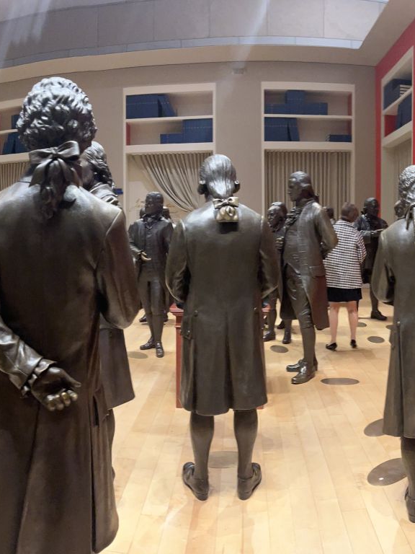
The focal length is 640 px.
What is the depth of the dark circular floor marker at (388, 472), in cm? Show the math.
Opposite edges: (367, 481), (404, 467)
True size across the view ≈ 20.4 cm
Size in the image = √((404 - 367)² + (481 - 467)²) = 40 px
Depth = focal length · true size / size in the image = 640 · 20.4 / 40 = 326.4 cm
